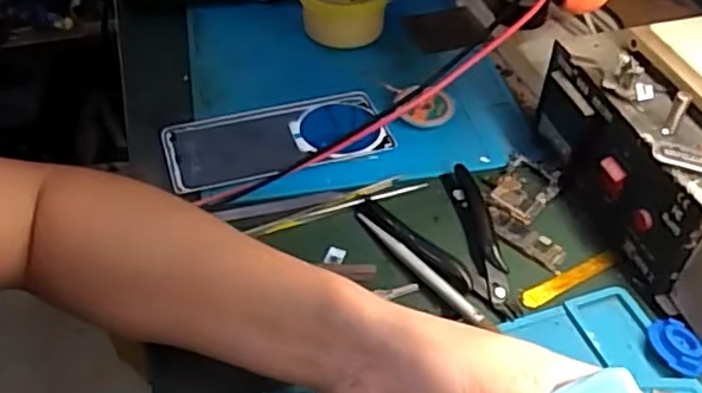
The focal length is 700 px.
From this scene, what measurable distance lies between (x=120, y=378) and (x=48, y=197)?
94.4 centimetres

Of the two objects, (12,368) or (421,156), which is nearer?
(421,156)

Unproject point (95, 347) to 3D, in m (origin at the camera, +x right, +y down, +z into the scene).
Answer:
(-0.454, 0.269, 1.248)

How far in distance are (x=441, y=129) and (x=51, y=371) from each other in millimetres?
987

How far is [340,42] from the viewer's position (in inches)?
24.07

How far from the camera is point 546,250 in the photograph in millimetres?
447

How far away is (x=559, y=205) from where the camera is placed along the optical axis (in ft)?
1.577

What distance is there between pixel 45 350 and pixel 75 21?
0.580m

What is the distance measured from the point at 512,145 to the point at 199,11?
0.314 metres

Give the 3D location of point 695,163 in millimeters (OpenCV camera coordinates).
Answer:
(184, -17, 376)

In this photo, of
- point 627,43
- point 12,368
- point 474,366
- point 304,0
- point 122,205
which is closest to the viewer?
point 474,366

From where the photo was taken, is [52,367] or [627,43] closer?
[627,43]

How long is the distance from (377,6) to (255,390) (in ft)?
1.128

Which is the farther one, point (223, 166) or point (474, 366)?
point (223, 166)

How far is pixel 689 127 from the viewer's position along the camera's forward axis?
40.0cm

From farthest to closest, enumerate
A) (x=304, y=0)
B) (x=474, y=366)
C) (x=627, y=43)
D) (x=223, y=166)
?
1. (x=304, y=0)
2. (x=223, y=166)
3. (x=627, y=43)
4. (x=474, y=366)

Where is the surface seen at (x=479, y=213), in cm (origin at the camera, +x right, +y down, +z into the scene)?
(8.7, 1.2, 47.4)

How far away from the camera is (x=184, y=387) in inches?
14.89

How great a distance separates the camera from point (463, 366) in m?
0.288

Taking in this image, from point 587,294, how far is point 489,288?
0.058 meters

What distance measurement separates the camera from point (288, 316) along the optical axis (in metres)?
0.331

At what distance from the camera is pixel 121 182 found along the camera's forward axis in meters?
0.399

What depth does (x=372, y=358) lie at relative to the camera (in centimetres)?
30.4
